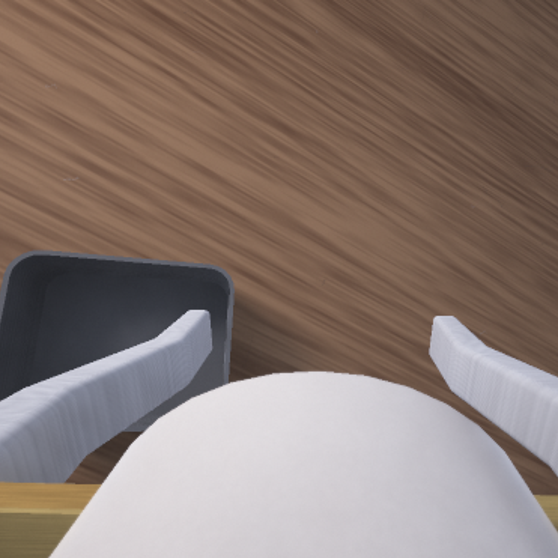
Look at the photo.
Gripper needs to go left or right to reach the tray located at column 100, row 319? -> Left.
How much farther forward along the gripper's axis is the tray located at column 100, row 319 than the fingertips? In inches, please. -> 2.9 in.
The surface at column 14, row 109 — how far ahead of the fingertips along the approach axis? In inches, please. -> 5.0 in.
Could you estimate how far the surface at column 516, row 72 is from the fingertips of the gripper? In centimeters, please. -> 42.1 cm.
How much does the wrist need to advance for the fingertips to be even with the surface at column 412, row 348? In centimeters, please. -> 12.7 cm.
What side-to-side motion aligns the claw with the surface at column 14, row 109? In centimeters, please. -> 21.1 cm left.
